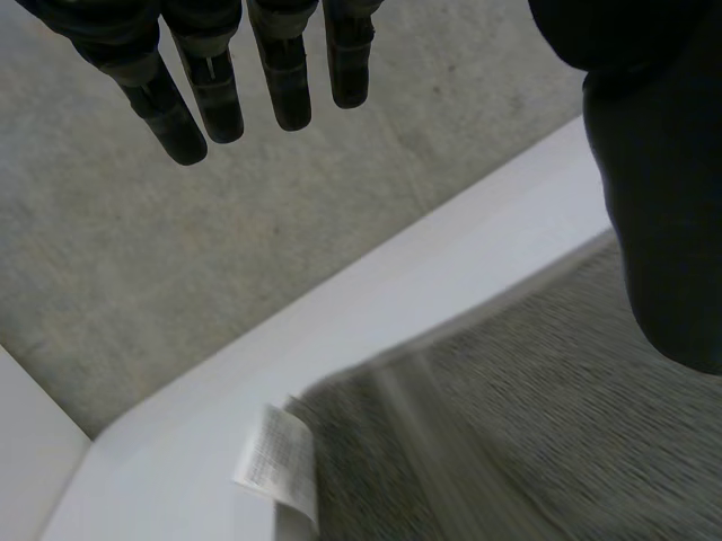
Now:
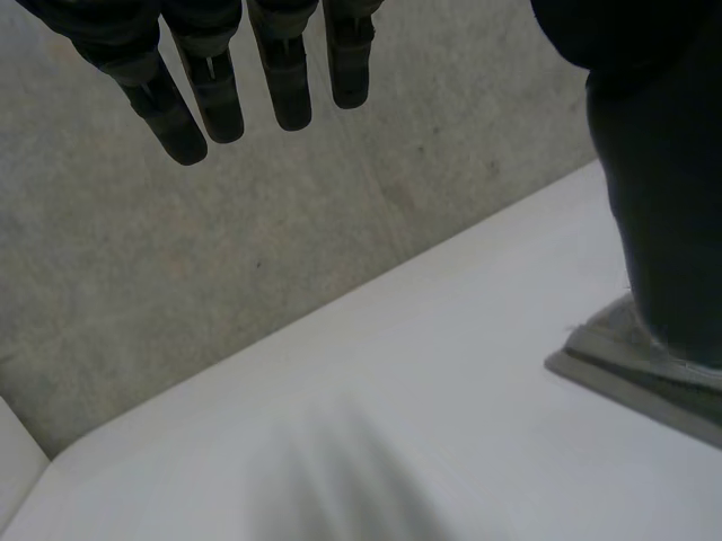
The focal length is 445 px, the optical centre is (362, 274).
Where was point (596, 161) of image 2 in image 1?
hidden
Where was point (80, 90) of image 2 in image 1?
[70, 61]
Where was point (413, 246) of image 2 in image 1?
[436, 196]
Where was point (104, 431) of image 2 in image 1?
[140, 409]
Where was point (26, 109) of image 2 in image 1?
[18, 88]
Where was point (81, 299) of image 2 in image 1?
[101, 280]
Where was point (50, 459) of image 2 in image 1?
[91, 440]
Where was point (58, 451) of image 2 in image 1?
[98, 431]
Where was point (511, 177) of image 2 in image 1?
[537, 112]
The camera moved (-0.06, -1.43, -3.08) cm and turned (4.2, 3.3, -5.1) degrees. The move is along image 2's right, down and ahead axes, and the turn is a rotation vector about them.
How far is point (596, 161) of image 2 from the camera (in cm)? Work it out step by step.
In image 1: hidden, so can't triangulate
Estimated depth: about 80.6 cm
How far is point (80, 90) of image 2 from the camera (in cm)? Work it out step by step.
In image 1: (70, 61)
Lens distortion: small
With the camera's turn undone = (70, 61) rotated by (-4.2, -3.3, 5.1) degrees = (62, 67)
Disparity in y = 67 - 90 = -23 px
Pixels from centre = 67 - 274 = -207 px
Depth = (focal length * move down - pixels from centre * move ahead) / disparity = (445 * (-1.43) - (-207) * (-3.08)) / (-23) = (-636.35 - 637.56) / (-23) = -1273.91 / (-23) = 55.4 cm
